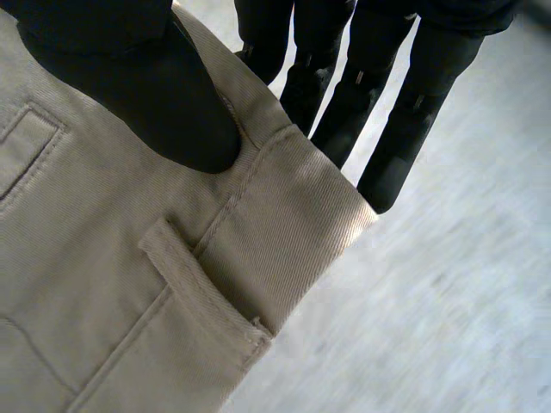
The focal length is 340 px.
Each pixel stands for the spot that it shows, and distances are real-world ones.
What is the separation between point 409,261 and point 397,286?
5.4cm

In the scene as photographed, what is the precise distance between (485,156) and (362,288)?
1.245 ft

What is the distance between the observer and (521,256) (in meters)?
0.636

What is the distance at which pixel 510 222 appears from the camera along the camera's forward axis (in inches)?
25.51

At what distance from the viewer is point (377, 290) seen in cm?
58.0

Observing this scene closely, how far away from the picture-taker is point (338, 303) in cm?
56.5

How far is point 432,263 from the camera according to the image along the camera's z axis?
61.5 cm

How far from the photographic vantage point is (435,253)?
624mm

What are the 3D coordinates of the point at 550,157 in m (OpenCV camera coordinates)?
(0.567, -0.095, 0.685)

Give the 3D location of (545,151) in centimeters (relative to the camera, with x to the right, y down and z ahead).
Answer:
(55.9, -10.8, 68.8)

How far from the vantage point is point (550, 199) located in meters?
0.659

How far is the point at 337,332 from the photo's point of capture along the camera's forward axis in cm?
55.8

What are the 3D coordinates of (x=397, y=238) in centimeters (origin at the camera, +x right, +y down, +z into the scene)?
(22.9, 6.4, 62.1)

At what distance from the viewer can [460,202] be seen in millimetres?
649

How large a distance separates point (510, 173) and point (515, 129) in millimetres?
99

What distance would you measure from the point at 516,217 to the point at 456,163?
0.151m

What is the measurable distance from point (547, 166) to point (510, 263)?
0.738 feet
